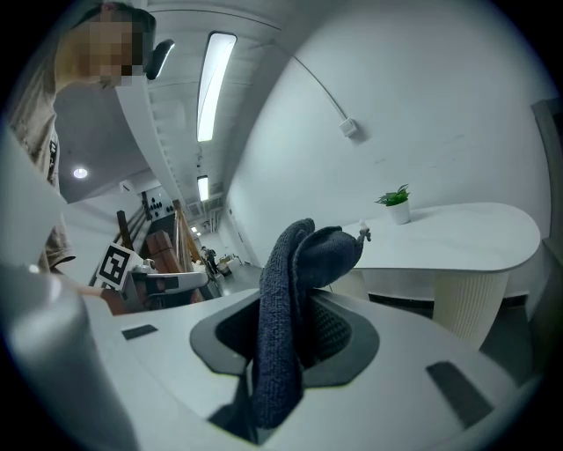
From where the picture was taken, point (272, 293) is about 0.08 m away.
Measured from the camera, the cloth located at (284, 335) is 0.06 m away.
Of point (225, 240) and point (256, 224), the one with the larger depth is point (225, 240).
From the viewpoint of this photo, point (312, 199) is 1.14 m away.
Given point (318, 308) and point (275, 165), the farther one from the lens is point (275, 165).
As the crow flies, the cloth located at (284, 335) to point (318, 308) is 0.03 m.
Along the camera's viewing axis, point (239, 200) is 2.62 m out.
